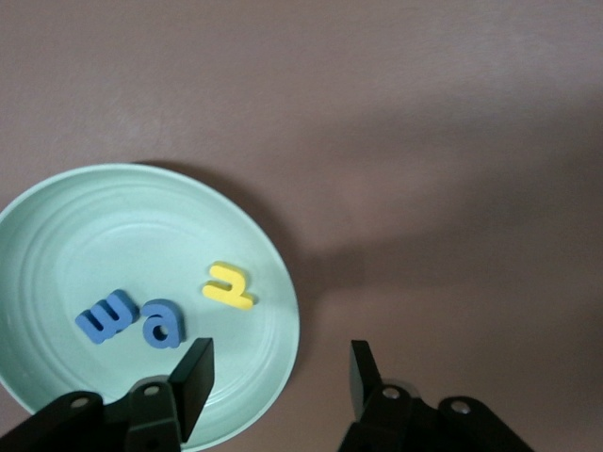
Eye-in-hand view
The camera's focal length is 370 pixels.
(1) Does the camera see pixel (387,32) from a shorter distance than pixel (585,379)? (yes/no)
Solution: yes
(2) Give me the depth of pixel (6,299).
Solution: 230 millimetres
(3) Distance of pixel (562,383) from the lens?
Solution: 276 millimetres
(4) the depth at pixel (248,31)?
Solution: 209 millimetres
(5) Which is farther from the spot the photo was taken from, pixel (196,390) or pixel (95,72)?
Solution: pixel (95,72)
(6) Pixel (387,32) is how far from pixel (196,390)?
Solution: 210 millimetres
